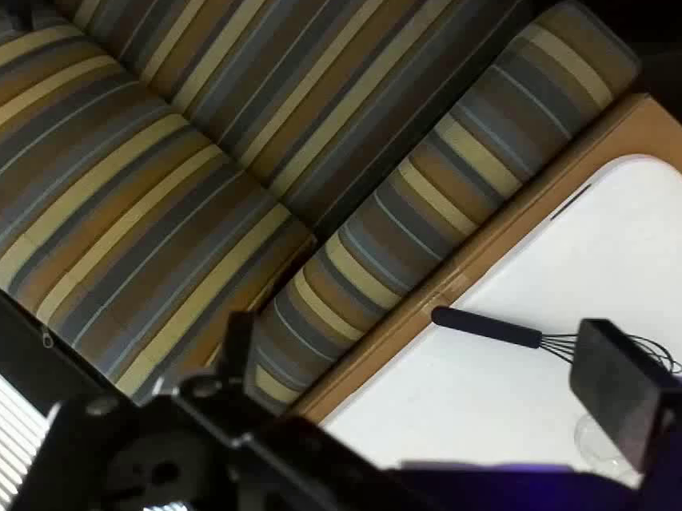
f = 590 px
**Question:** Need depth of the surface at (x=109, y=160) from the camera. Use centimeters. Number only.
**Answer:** 82.2

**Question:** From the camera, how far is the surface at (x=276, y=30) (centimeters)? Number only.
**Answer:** 92.6

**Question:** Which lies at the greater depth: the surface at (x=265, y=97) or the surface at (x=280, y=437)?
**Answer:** surface at (x=265, y=97)

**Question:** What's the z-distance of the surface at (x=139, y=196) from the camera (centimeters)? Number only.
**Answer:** 81.7

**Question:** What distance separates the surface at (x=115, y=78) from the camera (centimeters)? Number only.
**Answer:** 92.0

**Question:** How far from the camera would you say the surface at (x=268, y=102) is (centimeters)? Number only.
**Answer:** 95.6

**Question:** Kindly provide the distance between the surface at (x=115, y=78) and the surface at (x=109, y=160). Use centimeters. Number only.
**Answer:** 17.8

